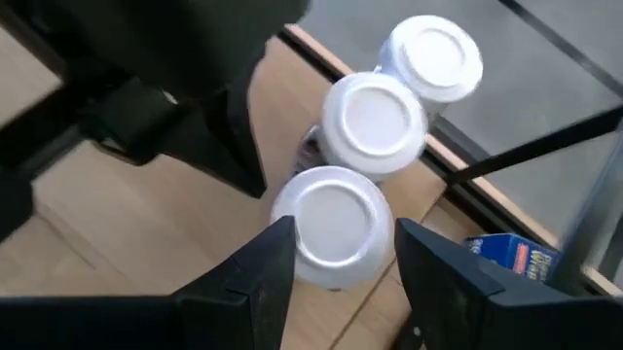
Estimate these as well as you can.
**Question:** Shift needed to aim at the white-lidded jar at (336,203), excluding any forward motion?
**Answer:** Left: 0.3 cm, then up: 0.5 cm

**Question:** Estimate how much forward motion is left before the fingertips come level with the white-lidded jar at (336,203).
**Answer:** 1.1 cm

